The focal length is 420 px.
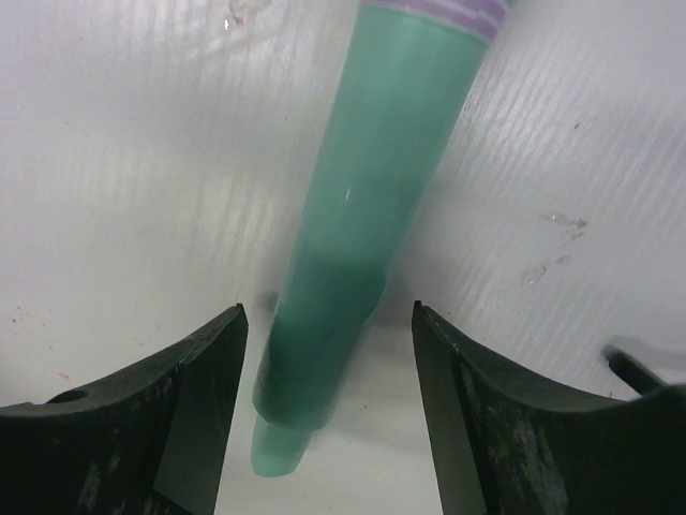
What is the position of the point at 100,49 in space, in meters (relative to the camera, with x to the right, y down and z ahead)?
(-0.080, -0.068, 0.135)

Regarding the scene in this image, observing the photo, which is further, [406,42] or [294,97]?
[294,97]

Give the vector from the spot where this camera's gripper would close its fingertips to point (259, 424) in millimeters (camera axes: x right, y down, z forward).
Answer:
(-27, 44, 14)

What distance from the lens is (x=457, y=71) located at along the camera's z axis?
111 mm

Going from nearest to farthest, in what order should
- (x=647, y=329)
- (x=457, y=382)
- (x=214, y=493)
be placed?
(x=457, y=382) < (x=214, y=493) < (x=647, y=329)

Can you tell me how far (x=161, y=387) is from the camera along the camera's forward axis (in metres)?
0.081

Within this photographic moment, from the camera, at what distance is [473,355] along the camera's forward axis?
0.315ft

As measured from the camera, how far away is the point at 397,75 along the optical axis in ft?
0.354

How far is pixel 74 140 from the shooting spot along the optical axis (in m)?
0.146

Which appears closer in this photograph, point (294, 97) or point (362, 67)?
point (362, 67)

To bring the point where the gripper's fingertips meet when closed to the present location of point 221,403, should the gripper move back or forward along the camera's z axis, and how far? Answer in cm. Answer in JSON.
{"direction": "back", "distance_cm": 3.3}

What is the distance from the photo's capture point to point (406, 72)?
4.22 inches

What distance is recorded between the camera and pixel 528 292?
0.155 metres

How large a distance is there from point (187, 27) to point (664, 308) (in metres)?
0.192

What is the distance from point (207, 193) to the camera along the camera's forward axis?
0.490 feet

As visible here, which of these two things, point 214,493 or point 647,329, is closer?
point 214,493

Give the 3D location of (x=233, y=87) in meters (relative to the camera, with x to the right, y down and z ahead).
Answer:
(-0.037, -0.056, 0.136)

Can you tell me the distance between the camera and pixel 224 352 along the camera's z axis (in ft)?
0.393

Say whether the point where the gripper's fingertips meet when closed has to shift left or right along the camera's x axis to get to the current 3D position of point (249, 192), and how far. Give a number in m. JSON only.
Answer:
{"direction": "left", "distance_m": 0.028}

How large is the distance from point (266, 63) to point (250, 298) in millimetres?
84

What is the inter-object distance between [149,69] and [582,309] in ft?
0.569

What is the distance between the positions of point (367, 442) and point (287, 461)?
0.120 ft

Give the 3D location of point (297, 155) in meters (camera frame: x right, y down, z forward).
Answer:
(-0.016, -0.035, 0.143)

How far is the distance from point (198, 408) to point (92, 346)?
4.16 inches

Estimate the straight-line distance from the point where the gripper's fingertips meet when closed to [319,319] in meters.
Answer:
0.014

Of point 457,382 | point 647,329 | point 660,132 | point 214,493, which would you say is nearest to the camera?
point 457,382

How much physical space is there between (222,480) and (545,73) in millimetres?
213
